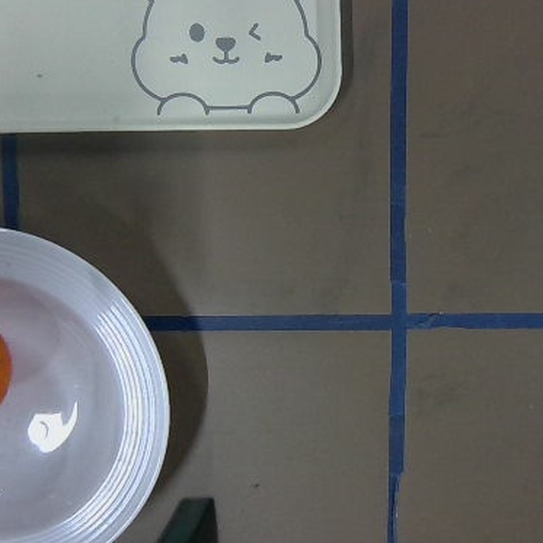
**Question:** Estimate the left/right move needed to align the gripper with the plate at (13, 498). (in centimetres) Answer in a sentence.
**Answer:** Lining my fingers up with the plate at (13, 498) takes a sideways move of 23.9 centimetres left.

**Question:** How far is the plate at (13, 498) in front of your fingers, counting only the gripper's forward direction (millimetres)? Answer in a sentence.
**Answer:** For the fingertips to be even with the plate at (13, 498), the arm must advance 257 millimetres.

